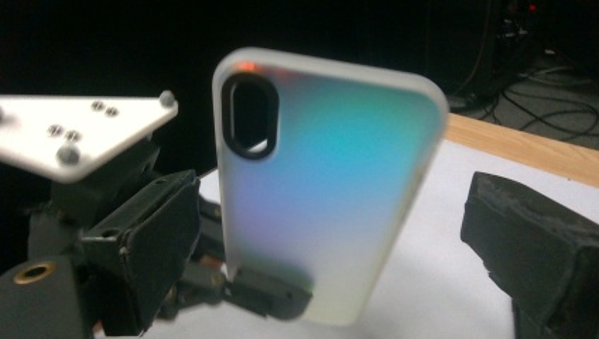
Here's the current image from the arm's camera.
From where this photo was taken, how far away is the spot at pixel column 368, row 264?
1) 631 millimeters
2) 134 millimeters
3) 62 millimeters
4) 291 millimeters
2
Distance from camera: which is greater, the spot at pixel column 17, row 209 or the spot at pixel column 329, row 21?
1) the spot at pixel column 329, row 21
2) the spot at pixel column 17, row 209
1
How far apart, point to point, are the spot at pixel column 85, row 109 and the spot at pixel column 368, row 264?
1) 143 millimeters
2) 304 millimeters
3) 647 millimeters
1
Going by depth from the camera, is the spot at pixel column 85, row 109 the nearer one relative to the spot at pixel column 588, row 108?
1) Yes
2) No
1
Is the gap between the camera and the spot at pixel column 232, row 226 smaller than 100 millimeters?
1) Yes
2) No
2
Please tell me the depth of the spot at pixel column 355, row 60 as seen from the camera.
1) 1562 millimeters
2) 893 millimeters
1
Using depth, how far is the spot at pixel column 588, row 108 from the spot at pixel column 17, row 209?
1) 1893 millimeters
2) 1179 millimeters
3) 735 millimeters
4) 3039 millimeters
1
